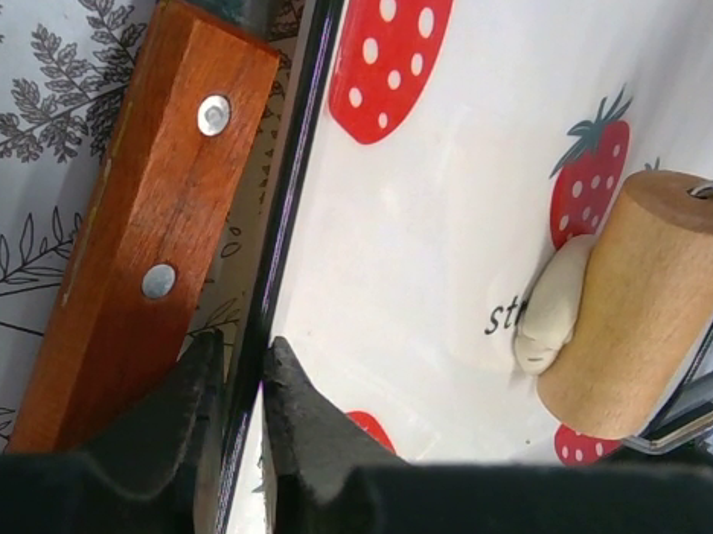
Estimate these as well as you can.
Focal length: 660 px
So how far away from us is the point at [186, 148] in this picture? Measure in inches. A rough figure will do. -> It's roughly 4in from the lens.
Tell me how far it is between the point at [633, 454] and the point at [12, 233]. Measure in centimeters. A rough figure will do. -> About 43cm.
